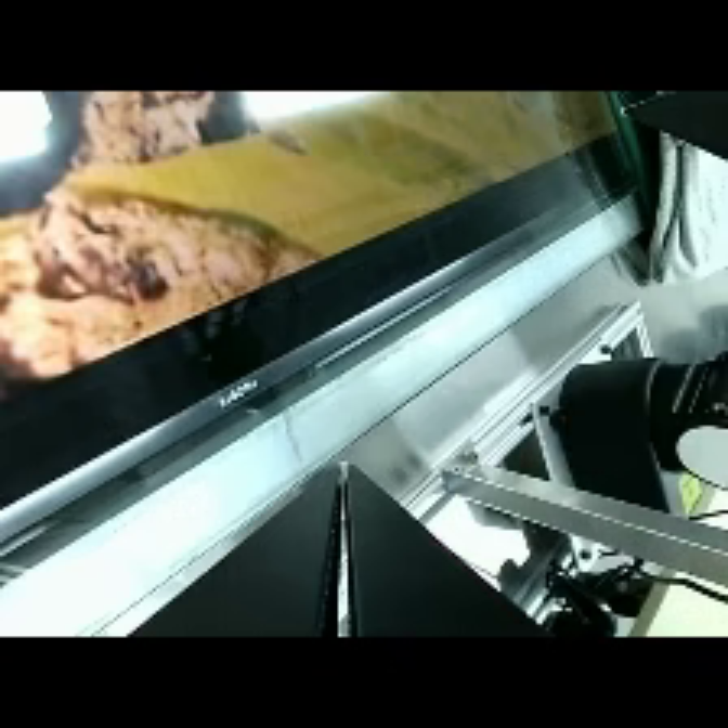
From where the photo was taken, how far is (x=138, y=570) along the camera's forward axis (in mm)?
358

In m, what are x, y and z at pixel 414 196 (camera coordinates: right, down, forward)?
(0.052, -0.125, 0.543)

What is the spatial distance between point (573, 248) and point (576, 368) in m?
0.13

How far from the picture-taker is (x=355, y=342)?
0.48 meters

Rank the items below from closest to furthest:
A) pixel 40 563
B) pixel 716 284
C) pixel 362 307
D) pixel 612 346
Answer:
pixel 40 563 < pixel 362 307 < pixel 612 346 < pixel 716 284

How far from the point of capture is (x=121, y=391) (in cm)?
36.1

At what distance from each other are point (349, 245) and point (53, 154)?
19.6 cm

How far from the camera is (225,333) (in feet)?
1.34

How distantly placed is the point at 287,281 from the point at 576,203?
390 millimetres

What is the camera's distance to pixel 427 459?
20.49 inches

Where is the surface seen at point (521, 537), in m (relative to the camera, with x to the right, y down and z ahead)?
(0.139, 0.123, 0.594)

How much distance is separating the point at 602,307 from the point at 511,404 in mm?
210

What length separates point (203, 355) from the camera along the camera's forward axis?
1.302 ft

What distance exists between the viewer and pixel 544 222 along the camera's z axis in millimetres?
682

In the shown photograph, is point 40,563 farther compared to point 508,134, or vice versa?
point 508,134

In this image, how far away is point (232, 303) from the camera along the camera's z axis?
0.41 metres

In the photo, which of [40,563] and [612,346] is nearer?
[40,563]

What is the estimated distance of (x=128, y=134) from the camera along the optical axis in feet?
1.23

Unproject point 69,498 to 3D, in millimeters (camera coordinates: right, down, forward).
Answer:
(-117, 54, 340)

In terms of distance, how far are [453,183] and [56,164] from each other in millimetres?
319

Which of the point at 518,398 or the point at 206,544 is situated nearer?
the point at 206,544

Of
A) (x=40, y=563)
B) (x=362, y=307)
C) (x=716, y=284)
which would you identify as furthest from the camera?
(x=716, y=284)

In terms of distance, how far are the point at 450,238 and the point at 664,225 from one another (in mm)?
353
